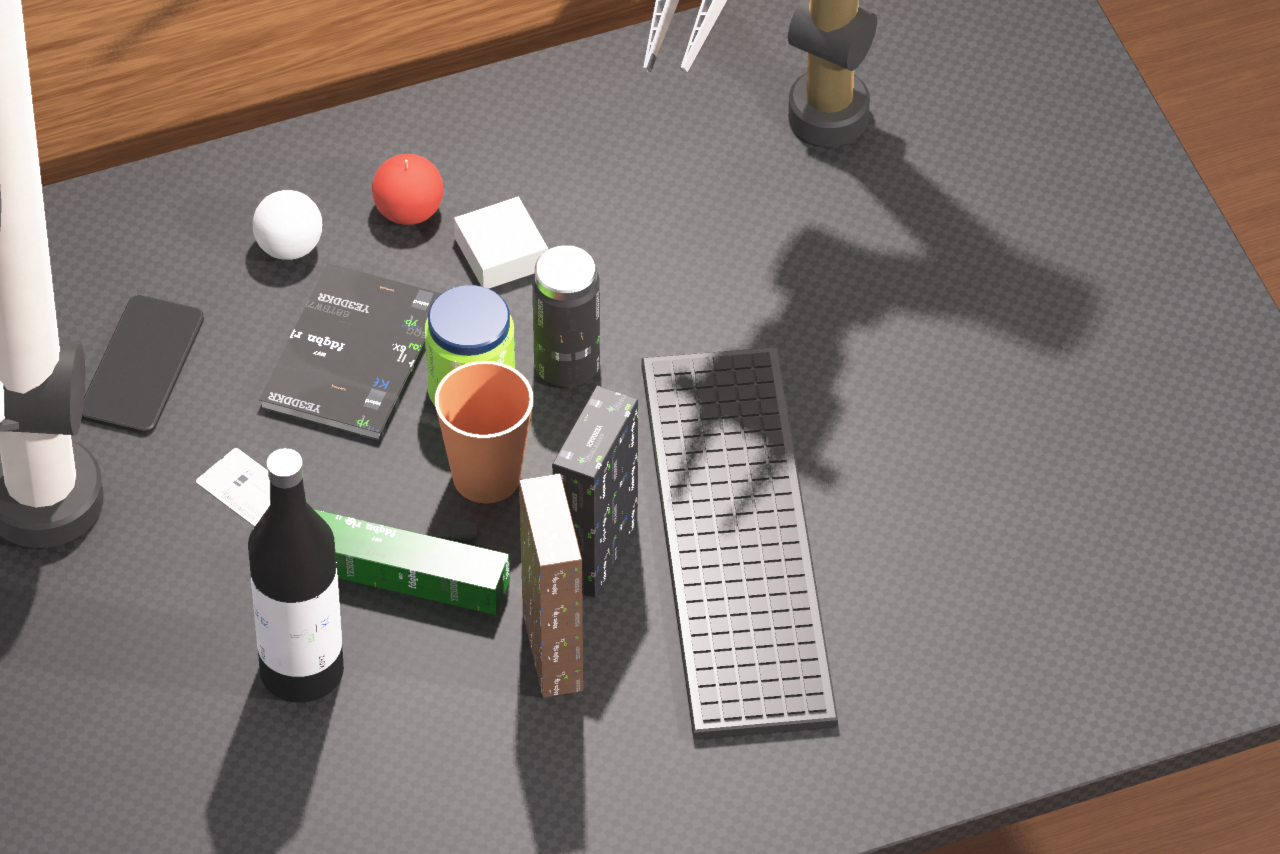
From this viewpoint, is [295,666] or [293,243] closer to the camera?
[295,666]

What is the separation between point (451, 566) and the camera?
4715 millimetres

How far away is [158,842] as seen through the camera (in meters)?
4.574

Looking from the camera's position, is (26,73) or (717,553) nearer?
(26,73)

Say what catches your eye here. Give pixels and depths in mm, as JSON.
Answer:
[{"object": "box", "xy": [601, 481], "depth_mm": 4631}]

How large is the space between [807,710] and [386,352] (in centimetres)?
56.8

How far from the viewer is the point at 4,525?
4760mm

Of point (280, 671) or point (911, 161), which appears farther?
point (911, 161)

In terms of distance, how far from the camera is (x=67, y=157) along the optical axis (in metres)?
5.172

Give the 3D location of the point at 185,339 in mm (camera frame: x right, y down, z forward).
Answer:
(-430, -83, 4921)

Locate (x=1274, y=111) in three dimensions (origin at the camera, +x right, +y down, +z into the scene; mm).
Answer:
(757, -376, 6199)

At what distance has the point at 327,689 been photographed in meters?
4.668

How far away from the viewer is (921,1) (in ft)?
17.081

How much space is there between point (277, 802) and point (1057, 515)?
776 mm

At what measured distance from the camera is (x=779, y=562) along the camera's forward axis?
474.6 centimetres

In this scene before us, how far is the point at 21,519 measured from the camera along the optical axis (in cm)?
475.3

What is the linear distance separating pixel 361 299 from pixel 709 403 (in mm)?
354

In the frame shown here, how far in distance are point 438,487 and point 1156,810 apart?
111.2 centimetres
